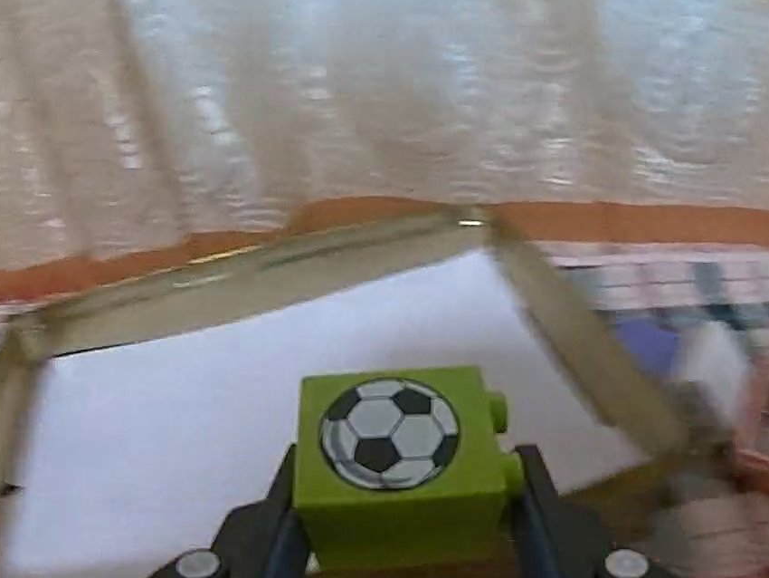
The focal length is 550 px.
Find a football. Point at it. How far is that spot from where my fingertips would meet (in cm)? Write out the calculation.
Where the fingertips would meet: at (411, 464), depth ≈ 13.1 cm
Football: at (390, 435), depth ≈ 10.3 cm
Forward = object depth - fingertip depth = 10.3 - 13.1 = -2.8 cm
Right of the fingertips ≈ -0.4 cm
Down from the fingertips ≈ -1.3 cm
Total distance = sqrt(forward^2 + right^2 + down^2) = sqrt((-2.8)^2 + (-0.4)^2 + (-1.3)^2) = 3.1 cm
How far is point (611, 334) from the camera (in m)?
0.211
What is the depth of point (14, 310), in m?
0.364
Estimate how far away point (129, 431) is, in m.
0.246
